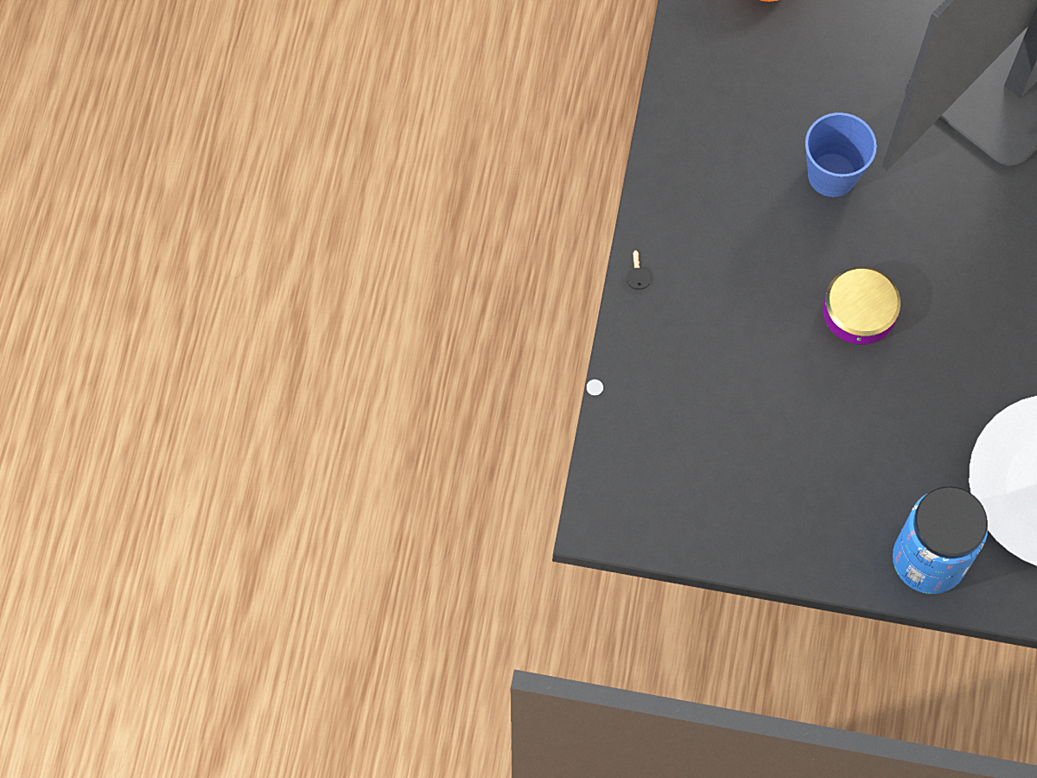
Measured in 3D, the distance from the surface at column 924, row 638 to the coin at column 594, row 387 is 86 cm.
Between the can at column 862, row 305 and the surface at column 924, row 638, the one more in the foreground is the can at column 862, row 305.
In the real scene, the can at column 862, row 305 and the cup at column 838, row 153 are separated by 21 cm, point to point.
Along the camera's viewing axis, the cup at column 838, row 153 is 274 cm out.
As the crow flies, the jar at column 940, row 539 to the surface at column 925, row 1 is 74 cm.
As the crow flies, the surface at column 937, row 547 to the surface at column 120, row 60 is 170 cm.
